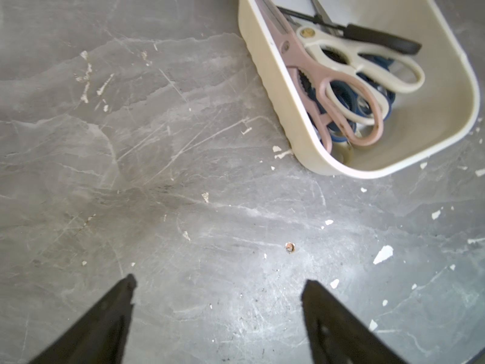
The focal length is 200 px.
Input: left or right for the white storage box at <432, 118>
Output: Right.
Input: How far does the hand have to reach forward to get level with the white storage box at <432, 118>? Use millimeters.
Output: About 135 mm.
